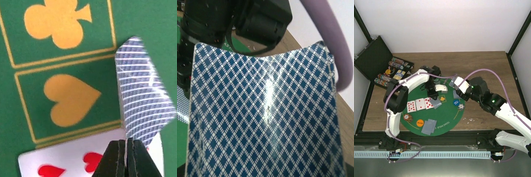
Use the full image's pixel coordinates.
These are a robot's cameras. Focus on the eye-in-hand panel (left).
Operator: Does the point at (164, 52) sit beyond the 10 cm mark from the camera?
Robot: yes
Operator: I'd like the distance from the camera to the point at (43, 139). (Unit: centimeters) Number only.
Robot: 14.5
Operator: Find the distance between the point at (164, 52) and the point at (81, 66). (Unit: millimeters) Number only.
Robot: 50
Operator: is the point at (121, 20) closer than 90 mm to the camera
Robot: no
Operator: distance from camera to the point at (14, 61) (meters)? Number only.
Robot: 0.128
